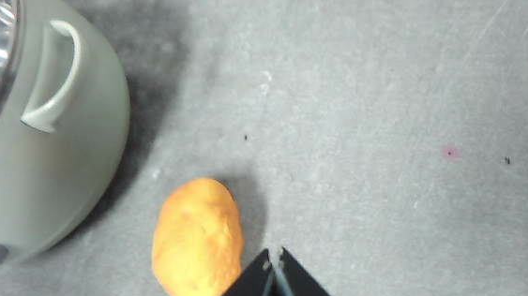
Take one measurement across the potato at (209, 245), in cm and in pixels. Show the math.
Real size ≈ 6.4 cm
Edge pixels: (152, 239), (242, 249)
Apparent size = √((242 - 152)² + (249 - 239)²) = 91 px
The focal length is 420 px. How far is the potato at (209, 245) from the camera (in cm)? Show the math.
Distance = focal length · real size / apparent size = 420 · 6.4 / 91 = 29.5 cm
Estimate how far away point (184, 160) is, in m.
0.37
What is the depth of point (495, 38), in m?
0.32
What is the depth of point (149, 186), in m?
0.37
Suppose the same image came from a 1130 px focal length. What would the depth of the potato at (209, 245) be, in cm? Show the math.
Distance = focal length · real size / apparent size = 1130 · 6.4 / 91 = 79.5 cm
